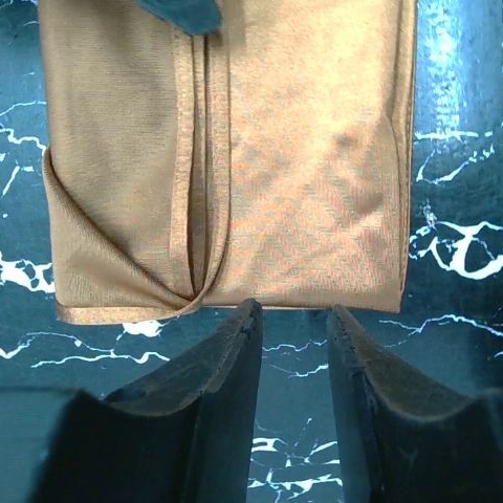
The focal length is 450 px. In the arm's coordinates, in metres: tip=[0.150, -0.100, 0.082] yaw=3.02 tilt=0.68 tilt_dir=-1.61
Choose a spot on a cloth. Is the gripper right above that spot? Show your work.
Cloth: at (225, 159)
Where the gripper would land: (303, 269)
Offset right in the image ~ -0.036 m
Offset up in the image ~ 0.049 m
Image right, in the arm's axes = (cos(yaw), sin(yaw)) = (cos(3.02), sin(3.02)) = (-0.993, 0.121)
Image up, in the arm's axes = (-sin(yaw), cos(yaw)) = (-0.121, -0.993)
Move = offset right * image right + offset up * image up = -0.036 * (-0.993, 0.121) + 0.049 * (-0.121, -0.993) = (0.030, -0.053) m
New position = tip + move = (0.150, -0.100) + (0.030, -0.053) = (0.180, -0.153) m
Length of the move = sqrt(0.030**2 + (-0.053)**2) = 0.061 m
Lined up (within 0.02 m)? 0.061 >= 0.02, so no
